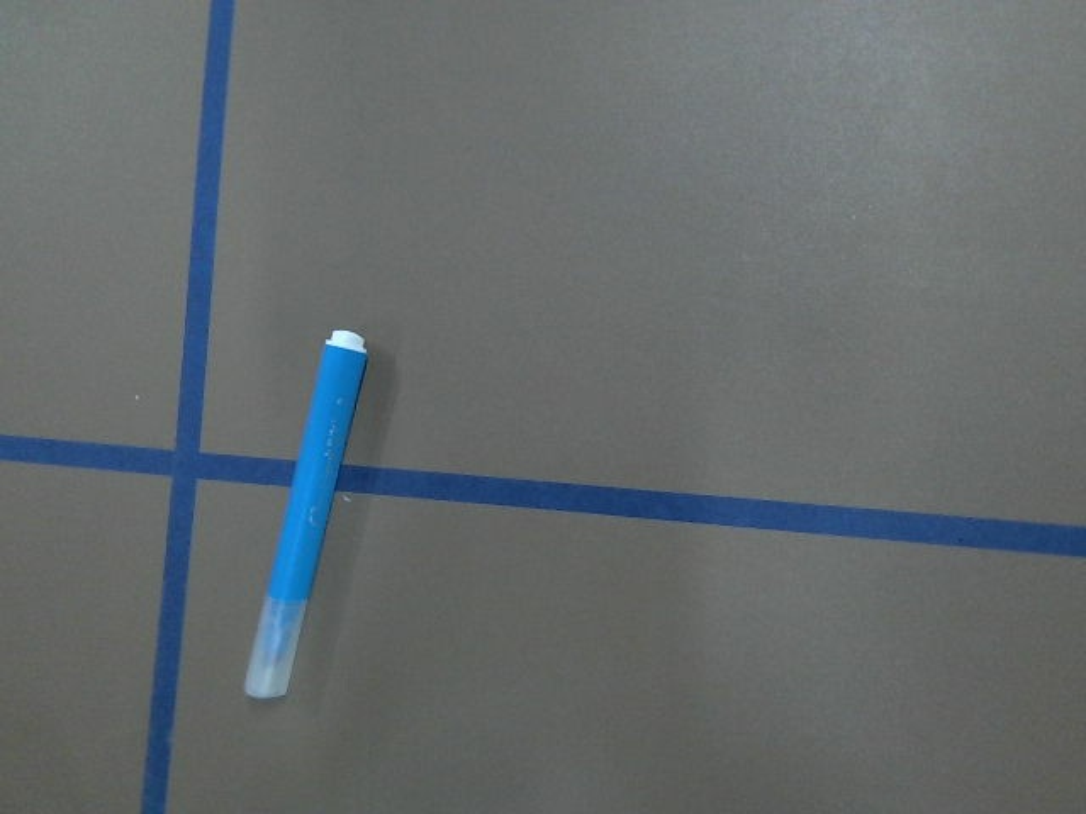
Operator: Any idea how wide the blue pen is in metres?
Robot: 0.015 metres
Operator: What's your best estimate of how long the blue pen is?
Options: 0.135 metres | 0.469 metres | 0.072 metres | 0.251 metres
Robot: 0.135 metres
